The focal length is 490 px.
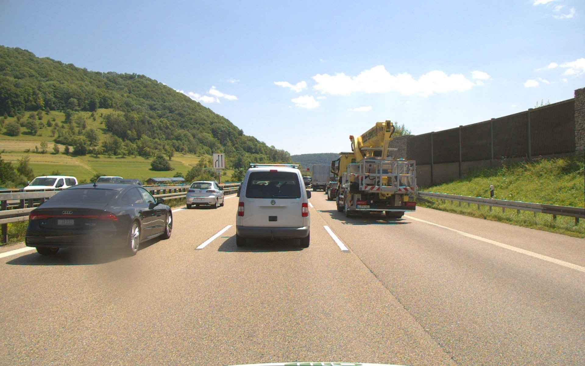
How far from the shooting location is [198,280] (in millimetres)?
7582

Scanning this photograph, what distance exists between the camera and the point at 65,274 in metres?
7.93

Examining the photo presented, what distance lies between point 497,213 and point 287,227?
43.8 ft

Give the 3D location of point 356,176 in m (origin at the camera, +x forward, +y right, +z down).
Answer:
(19.67, 2.39, -0.13)

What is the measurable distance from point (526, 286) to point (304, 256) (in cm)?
446

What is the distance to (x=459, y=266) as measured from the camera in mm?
9029

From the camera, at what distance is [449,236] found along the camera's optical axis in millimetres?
14110

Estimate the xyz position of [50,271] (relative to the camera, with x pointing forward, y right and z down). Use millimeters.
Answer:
(8264, -4150, 1466)

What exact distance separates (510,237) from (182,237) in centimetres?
917

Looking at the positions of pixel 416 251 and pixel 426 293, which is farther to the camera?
pixel 416 251

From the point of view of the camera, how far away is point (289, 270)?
857cm

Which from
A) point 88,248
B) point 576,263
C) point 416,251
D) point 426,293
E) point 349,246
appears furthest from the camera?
point 349,246

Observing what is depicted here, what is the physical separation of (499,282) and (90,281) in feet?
20.5

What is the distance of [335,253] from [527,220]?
34.4 ft

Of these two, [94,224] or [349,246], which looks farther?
[349,246]

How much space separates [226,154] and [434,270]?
4592 centimetres

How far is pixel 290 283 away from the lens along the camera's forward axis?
7410 millimetres

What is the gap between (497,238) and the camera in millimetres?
13497

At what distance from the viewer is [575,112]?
85.7 ft

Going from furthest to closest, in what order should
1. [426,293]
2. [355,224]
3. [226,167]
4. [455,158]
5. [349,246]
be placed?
[226,167]
[455,158]
[355,224]
[349,246]
[426,293]

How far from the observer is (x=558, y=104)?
91.6 ft

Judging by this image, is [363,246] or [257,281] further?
[363,246]

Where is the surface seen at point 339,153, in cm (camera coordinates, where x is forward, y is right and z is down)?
(2643, 226, -136)
